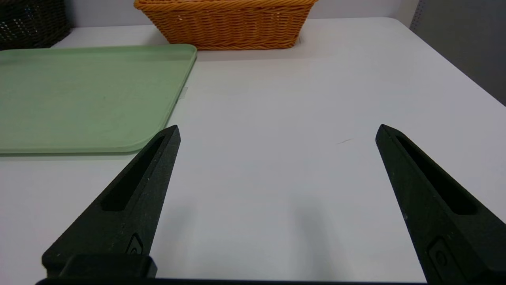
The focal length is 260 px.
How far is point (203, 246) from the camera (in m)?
0.19
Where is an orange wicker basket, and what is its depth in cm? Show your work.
Position in the image: (211, 24)
Edges: (154, 24), (302, 24)
Size in pixels = 302 − 154 = 148 px
Physical size ≈ 24.4 cm
Distance from the camera = focal length × physical size / size in pixels = 260 × 24.4 / 148 = 42.9 cm
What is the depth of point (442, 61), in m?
0.40
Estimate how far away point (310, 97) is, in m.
0.33
